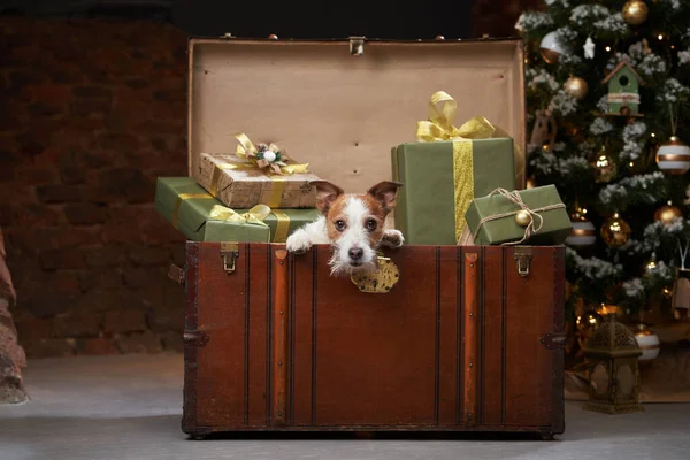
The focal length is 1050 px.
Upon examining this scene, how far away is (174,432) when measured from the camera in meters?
3.60

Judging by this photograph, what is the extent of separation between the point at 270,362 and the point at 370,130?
150 cm

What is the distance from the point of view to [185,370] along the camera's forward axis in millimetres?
3418

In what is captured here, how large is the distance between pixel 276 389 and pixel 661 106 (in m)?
2.30

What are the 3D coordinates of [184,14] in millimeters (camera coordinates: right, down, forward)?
(-936, -1258, 6145)

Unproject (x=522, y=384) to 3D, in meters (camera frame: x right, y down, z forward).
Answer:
(0.59, 0.51, 3.49)

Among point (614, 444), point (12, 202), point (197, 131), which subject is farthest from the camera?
point (12, 202)

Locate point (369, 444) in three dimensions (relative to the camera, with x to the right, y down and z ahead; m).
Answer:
(0.08, 0.69, 3.40)

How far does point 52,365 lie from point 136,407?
1.55 metres

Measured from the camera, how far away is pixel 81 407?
13.9 feet

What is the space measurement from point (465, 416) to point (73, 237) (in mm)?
3246

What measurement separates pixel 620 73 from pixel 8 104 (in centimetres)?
335

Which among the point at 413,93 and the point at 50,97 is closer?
the point at 413,93

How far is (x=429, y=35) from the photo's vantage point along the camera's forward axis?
21.2ft

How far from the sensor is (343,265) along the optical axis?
3.31 metres

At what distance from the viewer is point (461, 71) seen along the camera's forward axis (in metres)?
4.59

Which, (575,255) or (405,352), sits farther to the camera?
(575,255)

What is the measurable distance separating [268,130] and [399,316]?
1.44 m

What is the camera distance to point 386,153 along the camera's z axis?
461 centimetres

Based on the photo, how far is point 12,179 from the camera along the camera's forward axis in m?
5.91

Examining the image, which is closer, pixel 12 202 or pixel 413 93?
pixel 413 93

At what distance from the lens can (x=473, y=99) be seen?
181 inches

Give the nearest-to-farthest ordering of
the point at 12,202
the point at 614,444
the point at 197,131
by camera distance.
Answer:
1. the point at 614,444
2. the point at 197,131
3. the point at 12,202
